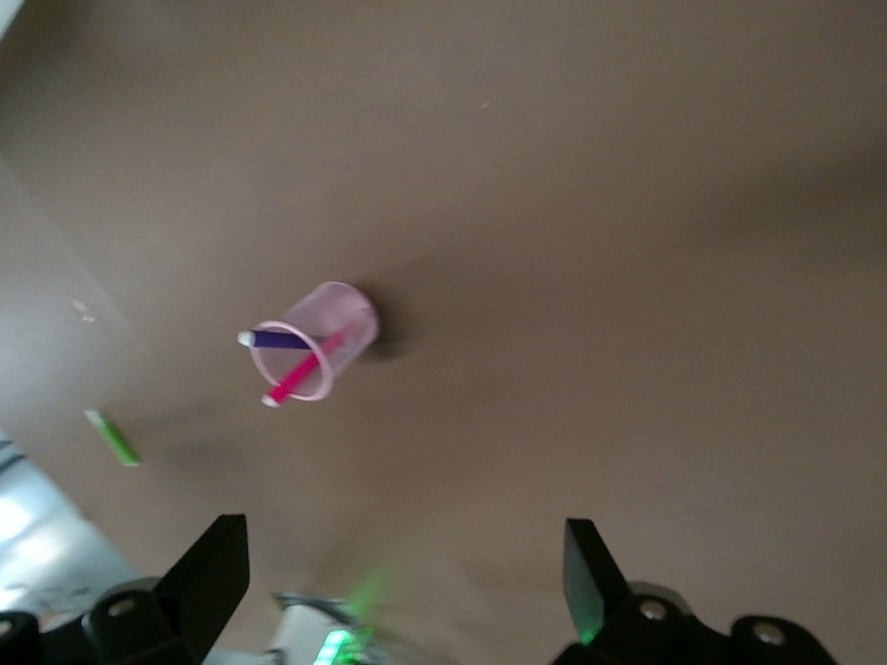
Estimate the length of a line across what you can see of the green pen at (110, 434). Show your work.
Real span ≈ 13.9 cm
Edges: (92, 410), (134, 466)
Span in the image = √((134 − 92)² + (466 − 410)²) = 70 px
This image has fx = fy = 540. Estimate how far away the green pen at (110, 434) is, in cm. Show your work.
Depth = focal length × real span ÷ span in the image = 540 × 13.9 ÷ 70 = 107.2 cm
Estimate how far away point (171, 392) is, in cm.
85.9
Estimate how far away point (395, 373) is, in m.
0.609
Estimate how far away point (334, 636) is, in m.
0.987
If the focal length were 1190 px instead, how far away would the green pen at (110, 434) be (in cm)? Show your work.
Depth = focal length × real span ÷ span in the image = 1190 × 13.9 ÷ 70 = 236.3 cm
